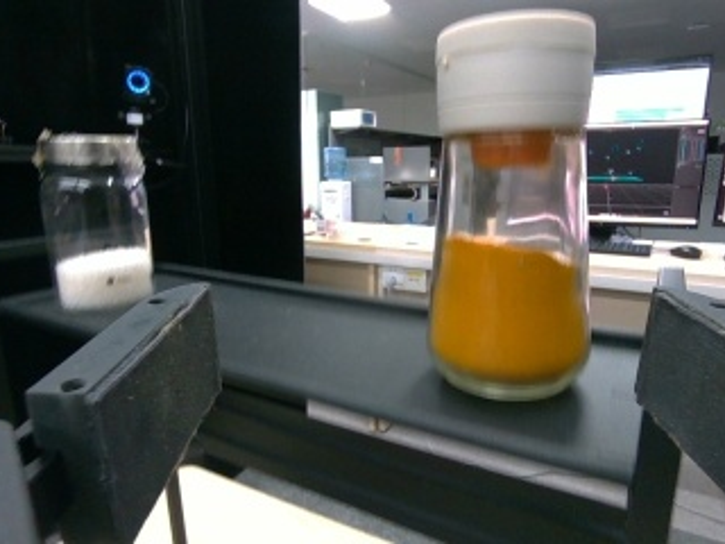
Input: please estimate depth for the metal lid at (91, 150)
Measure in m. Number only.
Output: 0.28
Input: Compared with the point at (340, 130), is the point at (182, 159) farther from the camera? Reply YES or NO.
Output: NO
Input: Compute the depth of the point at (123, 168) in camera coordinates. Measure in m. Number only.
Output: 0.29
